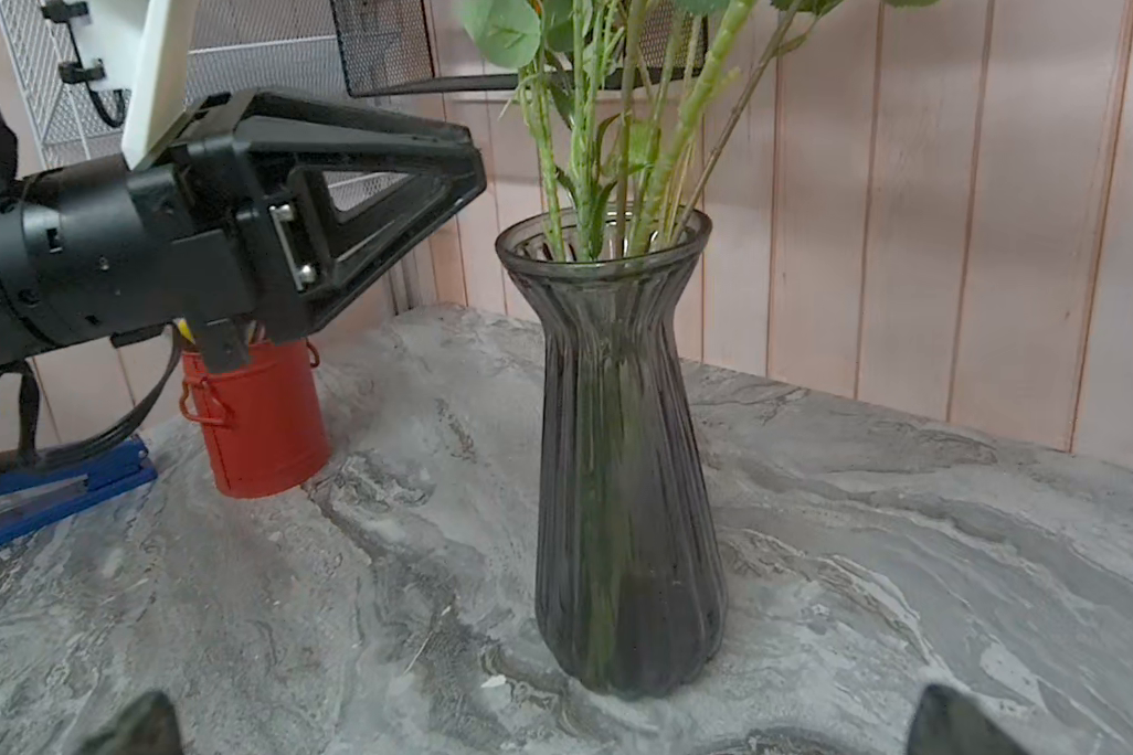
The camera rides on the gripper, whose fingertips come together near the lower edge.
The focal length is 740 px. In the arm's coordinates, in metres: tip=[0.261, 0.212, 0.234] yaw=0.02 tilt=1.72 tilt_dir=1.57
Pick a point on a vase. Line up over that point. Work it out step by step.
Vase: at (626, 548)
Where the gripper would land: below the image
Gap right in the image ≈ 0.019 m
Gap up in the image ≈ 0.223 m
Image right, in the arm's axes = (cos(yaw), sin(yaw)) = (cos(0.02), sin(0.02)) = (1.000, 0.020)
Image up, in the arm's axes = (-sin(yaw), cos(yaw)) = (-0.020, 1.000)
Move = gap right × image right + gap up × image up = 0.019 × (1.000, 0.020) + 0.223 × (-0.020, 1.000) = (0.015, 0.223) m
Goal = tip + move = (0.261, 0.212) + (0.015, 0.223) = (0.276, 0.435) m
Distance to move = √(0.015² + 0.223²) = 0.224 m
Lined up before moving (within 0.02 m)? 0.224 ≥ 0.02, so no
